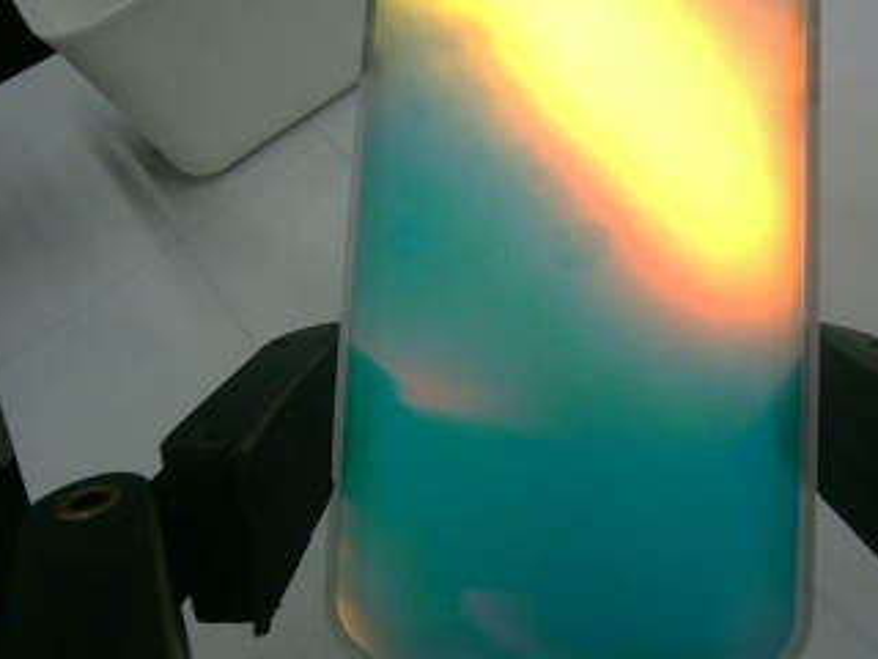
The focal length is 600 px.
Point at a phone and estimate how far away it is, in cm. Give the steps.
Pixel: (569, 512)
Edge pixels: (344, 329), (810, 329)
Span in pixels = 810 − 344 = 466 px
Real span ≈ 6.4 cm
Depth = focal length × real span ÷ span in pixels = 600 × 6.4 ÷ 466 = 8.2 cm
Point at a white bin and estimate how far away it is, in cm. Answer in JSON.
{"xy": [215, 70], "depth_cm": 28.0}
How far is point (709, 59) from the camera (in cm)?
8.3
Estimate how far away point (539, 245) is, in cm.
8.2
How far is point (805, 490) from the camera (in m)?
0.081
